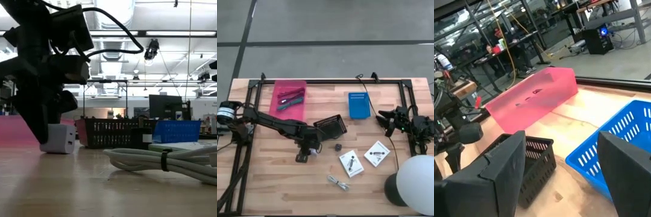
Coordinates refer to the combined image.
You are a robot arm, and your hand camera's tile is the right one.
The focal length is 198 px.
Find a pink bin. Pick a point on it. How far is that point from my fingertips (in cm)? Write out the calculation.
Where the fingertips would meet: pixel (565, 140), depth ≈ 10.9 cm
Pink bin: pixel (532, 99), depth ≈ 50.1 cm
Ahead = object depth - fingertip depth = 50.1 - 10.9 = 39.2 cm
Right of the fingertips ≈ -4.5 cm
Down from the fingertips ≈ -3.8 cm
Straight-line distance = √(ahead² + right² + down²) = √(39.2² + (-4.5)² + (-3.8)²) = 39.6 cm
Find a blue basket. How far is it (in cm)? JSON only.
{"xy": [650, 141], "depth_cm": 29.4}
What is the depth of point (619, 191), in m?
0.081
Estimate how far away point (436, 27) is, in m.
4.070
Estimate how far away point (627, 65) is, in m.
2.663
